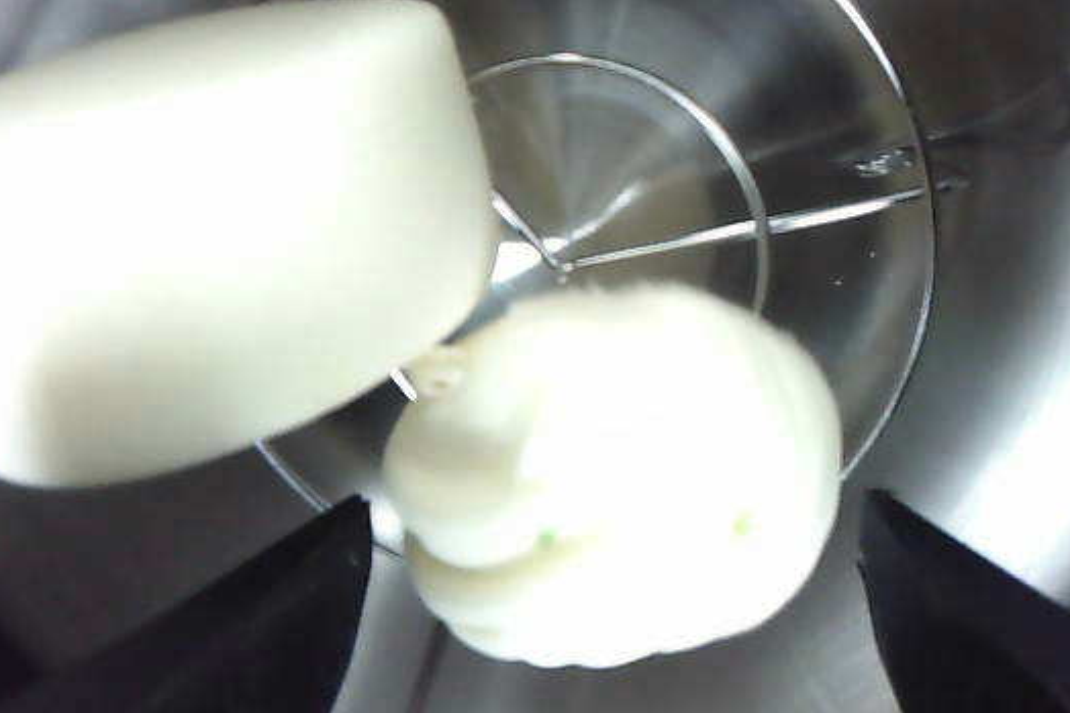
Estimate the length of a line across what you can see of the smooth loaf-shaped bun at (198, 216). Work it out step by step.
Real span ≈ 4.5 cm
Endpoints: (156, 27), (249, 445)
Span in the image = √((249 − 156)² + (445 − 27)²) = 428 px
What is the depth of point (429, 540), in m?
0.114
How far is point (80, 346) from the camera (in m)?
0.084
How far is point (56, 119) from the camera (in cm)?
8.4
